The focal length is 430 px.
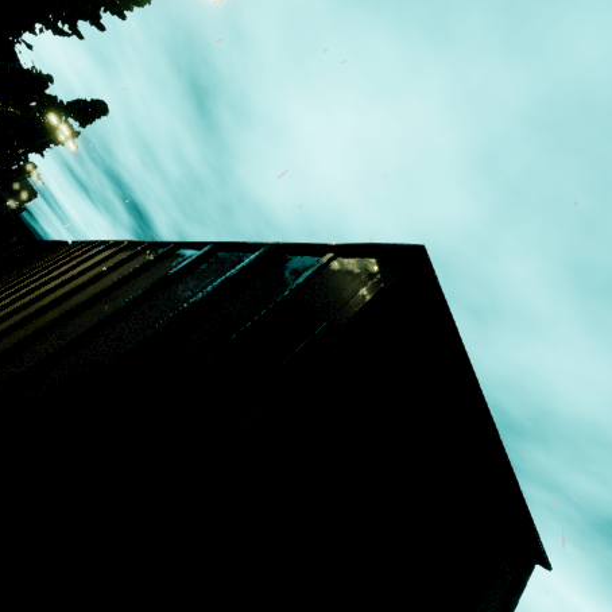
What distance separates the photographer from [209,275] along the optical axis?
390cm

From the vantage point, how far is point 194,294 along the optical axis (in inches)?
143

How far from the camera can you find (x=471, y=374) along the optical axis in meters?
2.67

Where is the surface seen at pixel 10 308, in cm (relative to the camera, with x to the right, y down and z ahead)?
(-472, -2, 732)

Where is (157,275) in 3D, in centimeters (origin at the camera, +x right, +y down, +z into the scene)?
(-160, -36, 477)

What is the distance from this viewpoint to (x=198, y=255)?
4.35 m

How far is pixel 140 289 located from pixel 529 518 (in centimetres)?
400

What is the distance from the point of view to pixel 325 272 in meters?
2.79

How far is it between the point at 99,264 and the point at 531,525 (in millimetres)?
6596

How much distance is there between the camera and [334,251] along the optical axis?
9.50 feet

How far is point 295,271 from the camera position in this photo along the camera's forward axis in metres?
3.04

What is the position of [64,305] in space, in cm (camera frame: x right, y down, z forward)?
(-298, -5, 561)

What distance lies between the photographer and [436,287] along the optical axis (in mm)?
2385

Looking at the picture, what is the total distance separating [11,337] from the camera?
5.36 metres
